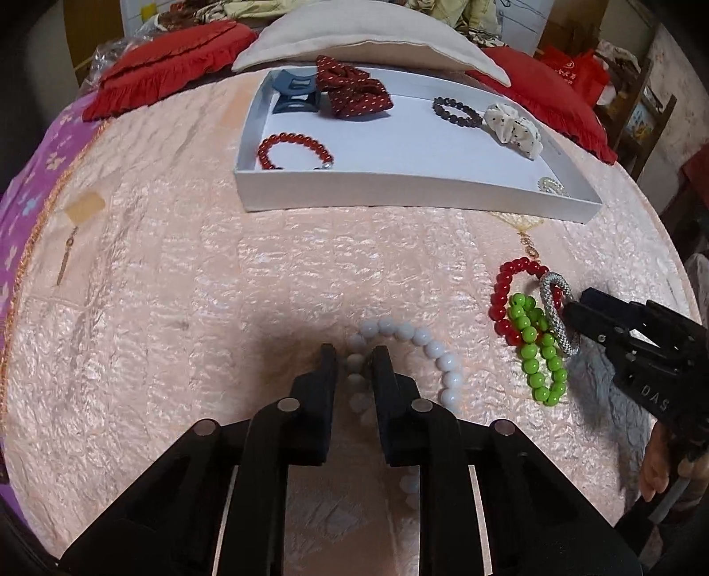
What's the z-distance of point <555, 453> from the camera?
A. 58mm
B. 200mm
C. 108mm
D. 32mm
C
What is the depth value of point <223, 110>?
A. 113mm
B. 225mm
B
Range to point <181, 87>?
A. 244mm
B. 128mm
A
Quick one: point <173, 142> or point <311, 188>, which is farther out from the camera?
A. point <311, 188>
B. point <173, 142>
B
30mm — is point <243, 481> closer than that to the camera?
A. Yes
B. No
B
Where along the depth axis is point <326, 387>, counting from the camera?
A. 89mm
B. 716mm
C. 179mm
D. 358mm
A
